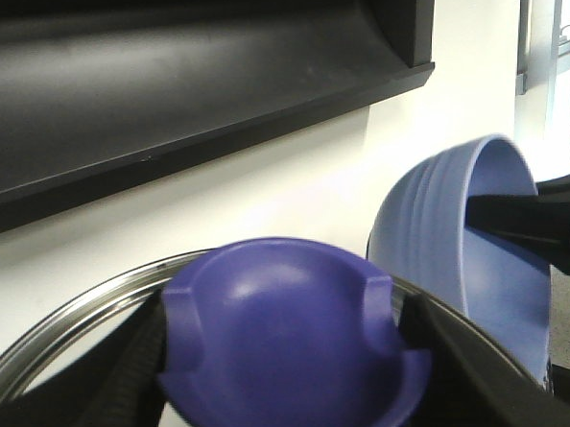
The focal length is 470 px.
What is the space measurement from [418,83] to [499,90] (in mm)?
345

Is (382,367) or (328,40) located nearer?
(382,367)

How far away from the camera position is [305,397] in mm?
94

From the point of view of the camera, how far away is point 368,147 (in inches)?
20.97

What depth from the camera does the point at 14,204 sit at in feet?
0.76

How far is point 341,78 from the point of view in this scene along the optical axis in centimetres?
39.2

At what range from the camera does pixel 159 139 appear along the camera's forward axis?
0.28 m

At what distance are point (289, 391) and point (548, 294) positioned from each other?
255mm

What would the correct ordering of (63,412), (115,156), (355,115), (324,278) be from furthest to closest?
(355,115) > (115,156) > (324,278) > (63,412)

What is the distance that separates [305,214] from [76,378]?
410 mm

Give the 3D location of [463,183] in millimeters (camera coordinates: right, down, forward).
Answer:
(79, -13, 208)

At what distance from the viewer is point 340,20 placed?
0.42 metres

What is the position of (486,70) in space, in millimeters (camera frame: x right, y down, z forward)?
(295, -210, 686)

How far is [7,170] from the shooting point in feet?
0.77

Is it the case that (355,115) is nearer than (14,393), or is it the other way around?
(14,393)

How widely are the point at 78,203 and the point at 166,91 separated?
90 mm

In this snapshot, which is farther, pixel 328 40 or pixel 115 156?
pixel 328 40

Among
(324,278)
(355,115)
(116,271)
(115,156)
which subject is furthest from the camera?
(355,115)

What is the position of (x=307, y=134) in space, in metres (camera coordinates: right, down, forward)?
(0.022, -0.078, 0.462)

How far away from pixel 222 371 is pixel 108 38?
0.25 meters

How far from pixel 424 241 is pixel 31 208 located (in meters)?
0.19

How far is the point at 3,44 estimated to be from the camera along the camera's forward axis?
0.25 m

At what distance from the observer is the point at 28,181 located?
236 millimetres
